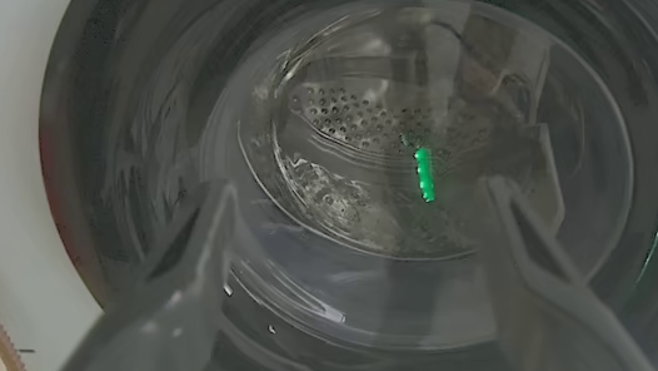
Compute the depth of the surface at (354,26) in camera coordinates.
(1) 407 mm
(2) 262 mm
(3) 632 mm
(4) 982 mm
1
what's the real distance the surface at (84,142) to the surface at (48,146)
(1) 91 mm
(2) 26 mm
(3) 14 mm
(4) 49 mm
2
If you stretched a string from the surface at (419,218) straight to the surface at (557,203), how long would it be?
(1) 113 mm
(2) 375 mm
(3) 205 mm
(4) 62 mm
1
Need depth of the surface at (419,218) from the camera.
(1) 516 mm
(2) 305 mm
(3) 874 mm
1
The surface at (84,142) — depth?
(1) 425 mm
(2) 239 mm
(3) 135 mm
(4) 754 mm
1
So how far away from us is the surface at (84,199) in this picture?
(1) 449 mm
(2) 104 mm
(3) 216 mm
1
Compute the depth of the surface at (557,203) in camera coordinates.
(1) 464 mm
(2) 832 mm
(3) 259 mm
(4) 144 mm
1
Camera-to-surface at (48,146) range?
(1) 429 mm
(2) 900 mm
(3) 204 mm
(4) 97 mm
1
